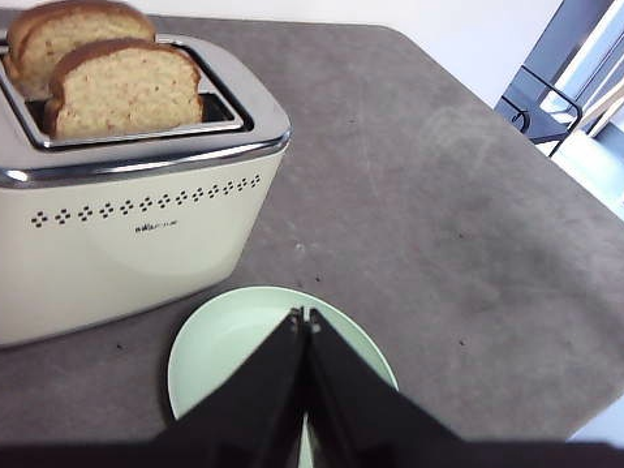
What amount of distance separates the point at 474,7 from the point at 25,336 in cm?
130.5

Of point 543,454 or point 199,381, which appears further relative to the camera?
point 199,381

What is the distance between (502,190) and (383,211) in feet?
0.845

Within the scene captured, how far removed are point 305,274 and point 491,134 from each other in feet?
1.893

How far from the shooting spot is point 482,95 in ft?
5.901

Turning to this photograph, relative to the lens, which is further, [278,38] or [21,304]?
[278,38]

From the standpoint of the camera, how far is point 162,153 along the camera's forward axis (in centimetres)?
38.2

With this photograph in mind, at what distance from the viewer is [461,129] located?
1.016 meters

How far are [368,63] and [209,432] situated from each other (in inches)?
41.74

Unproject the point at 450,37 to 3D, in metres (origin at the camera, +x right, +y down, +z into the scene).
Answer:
(0.339, -0.484, 1.443)

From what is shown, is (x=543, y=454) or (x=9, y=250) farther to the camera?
(x=9, y=250)

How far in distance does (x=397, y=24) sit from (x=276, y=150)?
0.955 m

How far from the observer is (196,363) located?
0.486 metres

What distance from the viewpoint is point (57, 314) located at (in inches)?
17.02

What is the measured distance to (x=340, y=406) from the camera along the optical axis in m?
0.090

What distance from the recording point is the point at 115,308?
18.39 inches

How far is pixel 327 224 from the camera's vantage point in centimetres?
69.3

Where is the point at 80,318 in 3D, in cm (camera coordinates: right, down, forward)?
(-17.5, 6.4, 45.0)

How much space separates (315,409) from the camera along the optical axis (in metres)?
0.107

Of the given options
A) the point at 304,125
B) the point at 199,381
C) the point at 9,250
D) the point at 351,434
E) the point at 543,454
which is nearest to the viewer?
the point at 543,454

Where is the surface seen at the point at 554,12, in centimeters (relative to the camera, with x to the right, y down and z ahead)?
(68.5, -62.8, 166.7)

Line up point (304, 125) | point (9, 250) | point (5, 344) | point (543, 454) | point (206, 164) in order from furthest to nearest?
point (304, 125) → point (5, 344) → point (206, 164) → point (9, 250) → point (543, 454)

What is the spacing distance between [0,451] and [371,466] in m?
0.038
